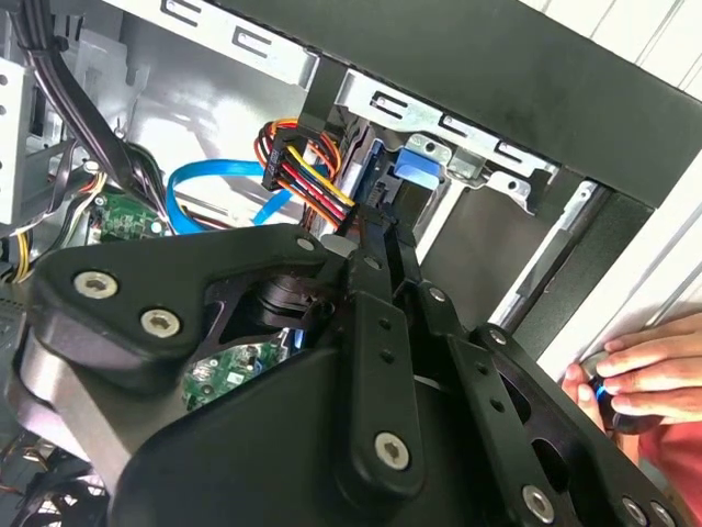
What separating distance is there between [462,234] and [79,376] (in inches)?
10.42

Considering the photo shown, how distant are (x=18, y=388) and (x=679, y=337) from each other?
0.450m

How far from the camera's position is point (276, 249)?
0.103m

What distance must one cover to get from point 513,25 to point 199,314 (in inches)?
4.86

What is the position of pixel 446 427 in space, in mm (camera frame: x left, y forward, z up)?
(-18, 82, -31)

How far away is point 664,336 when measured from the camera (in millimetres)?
389

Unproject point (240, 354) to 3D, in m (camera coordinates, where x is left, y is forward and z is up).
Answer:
(0.095, 0.383, -0.081)

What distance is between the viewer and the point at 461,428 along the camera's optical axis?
0.082 meters

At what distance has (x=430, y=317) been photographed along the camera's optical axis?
0.112 m

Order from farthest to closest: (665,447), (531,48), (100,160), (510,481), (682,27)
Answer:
(665,447) > (682,27) > (100,160) > (531,48) > (510,481)

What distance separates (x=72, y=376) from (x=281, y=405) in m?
0.032

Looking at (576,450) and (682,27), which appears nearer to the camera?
(576,450)

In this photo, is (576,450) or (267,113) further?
(267,113)

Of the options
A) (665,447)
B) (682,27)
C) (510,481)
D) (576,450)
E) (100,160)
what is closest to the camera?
(510,481)

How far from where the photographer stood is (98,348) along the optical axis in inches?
2.51

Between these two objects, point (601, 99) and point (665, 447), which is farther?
point (665, 447)

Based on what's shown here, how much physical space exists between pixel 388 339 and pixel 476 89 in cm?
9.4

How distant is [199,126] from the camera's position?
1.016 ft

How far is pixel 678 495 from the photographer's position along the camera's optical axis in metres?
0.605

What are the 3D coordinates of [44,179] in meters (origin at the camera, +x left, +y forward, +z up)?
(0.171, 0.242, 0.046)

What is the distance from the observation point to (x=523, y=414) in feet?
0.342

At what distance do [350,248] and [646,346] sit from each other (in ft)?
1.201

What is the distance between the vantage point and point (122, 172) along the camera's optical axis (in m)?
0.214
